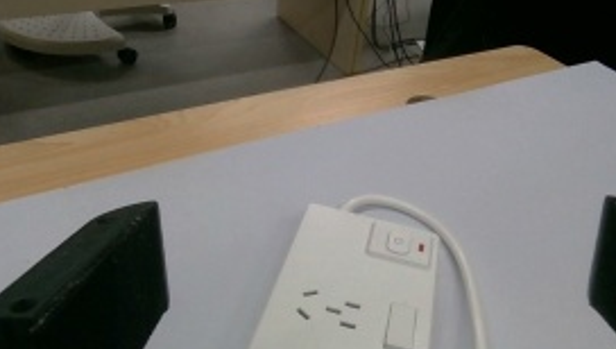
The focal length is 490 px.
Prompt: Between the spot at pixel 499,100 and the spot at pixel 293,1, what's the distance? Use cm. A rough figure will do.
Response: 167

Prompt: Is the spot at pixel 377,196 farther from the camera than the spot at pixel 193,23? Yes or no?
Response: no

Prompt: Which one's nearer, the spot at pixel 93,21 or the spot at pixel 293,1?
Response: spot at pixel 93,21

Prompt: what depth is the spot at pixel 295,205 at
Use cm. A rough figure will do.
Response: 35

Prompt: I'd like the distance from the camera to the spot at pixel 37,227. Use cm. A rough figure will do.
Response: 31

